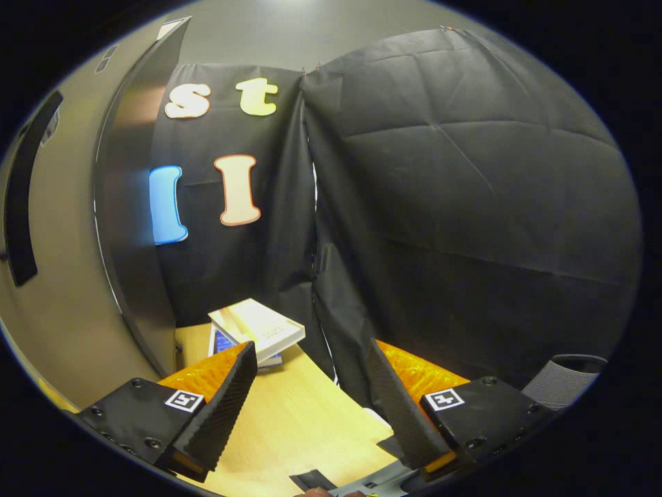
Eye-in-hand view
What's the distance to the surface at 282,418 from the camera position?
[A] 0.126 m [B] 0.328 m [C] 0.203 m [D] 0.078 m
B
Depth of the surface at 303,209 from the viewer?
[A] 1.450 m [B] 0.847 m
B
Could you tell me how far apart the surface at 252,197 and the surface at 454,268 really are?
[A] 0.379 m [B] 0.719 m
B
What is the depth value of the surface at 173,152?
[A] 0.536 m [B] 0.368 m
A
